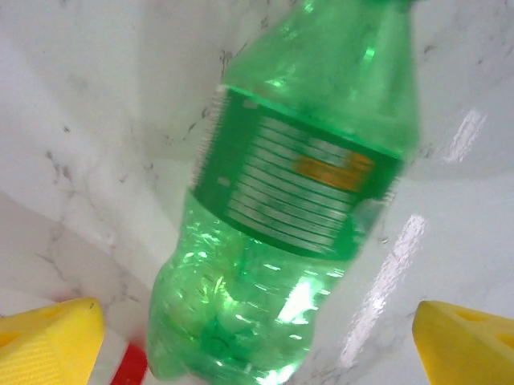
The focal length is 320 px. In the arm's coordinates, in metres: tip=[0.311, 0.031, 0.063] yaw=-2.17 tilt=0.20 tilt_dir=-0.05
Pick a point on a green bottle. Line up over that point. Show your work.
Green bottle: at (234, 316)
Where the gripper would land: (260, 305)
Gap right in the image ≈ -0.008 m
Gap up in the image ≈ -0.003 m
Image right, in the arm's axes = (cos(yaw), sin(yaw)) = (cos(-2.17), sin(-2.17)) = (-0.564, -0.826)
Image up, in the arm's axes = (-sin(yaw), cos(yaw)) = (0.826, -0.564)
Move = gap right * image right + gap up * image up = -0.008 * (-0.564, -0.826) + (-0.003) * (0.826, -0.564) = (0.002, 0.008) m
New position = tip + move = (0.311, 0.031) + (0.002, 0.008) = (0.313, 0.039) m
Distance to move = sqrt(0.002^2 + 0.008^2) = 0.008 m
Already lined up (within 0.02 m)? 0.008 < 0.02, so yes
